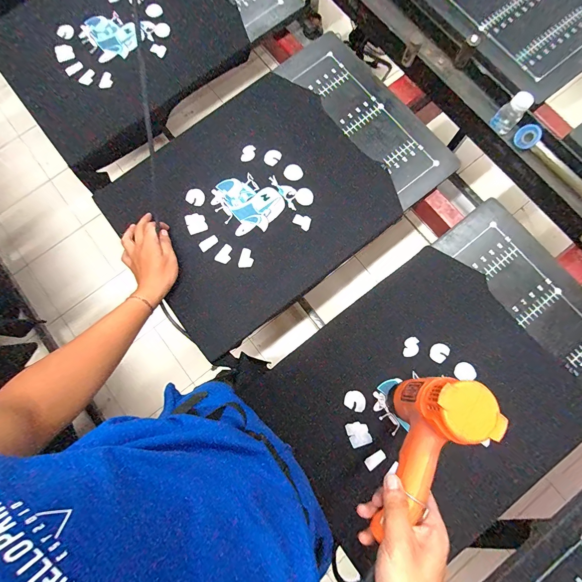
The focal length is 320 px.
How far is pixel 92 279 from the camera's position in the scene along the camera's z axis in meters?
1.533

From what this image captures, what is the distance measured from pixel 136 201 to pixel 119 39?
0.364 meters

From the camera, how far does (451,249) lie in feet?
1.892

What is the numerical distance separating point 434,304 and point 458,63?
472mm

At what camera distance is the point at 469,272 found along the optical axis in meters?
0.571

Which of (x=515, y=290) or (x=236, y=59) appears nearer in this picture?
(x=515, y=290)

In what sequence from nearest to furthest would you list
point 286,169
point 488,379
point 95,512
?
point 95,512, point 488,379, point 286,169

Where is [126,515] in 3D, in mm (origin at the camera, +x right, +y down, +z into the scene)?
(-169, 232, 324)

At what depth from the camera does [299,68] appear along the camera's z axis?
64.0 cm

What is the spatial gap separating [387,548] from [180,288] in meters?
0.483

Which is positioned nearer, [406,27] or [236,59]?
[406,27]

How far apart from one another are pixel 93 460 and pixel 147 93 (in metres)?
0.793

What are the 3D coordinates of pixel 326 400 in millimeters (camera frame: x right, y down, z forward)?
(61, 191, 546)

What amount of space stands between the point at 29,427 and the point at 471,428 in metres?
0.468

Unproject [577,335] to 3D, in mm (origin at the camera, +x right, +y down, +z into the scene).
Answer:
(499, 78, 548)

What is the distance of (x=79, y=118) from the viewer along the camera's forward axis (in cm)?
66.6

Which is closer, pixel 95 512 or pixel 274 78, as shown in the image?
pixel 95 512

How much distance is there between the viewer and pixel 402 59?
62.6 cm

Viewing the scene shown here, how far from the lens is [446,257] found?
22.65 inches

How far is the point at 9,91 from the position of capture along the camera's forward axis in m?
1.724

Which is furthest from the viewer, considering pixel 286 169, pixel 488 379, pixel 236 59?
pixel 236 59

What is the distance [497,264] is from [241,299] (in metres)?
0.469

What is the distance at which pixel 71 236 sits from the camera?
1.585m
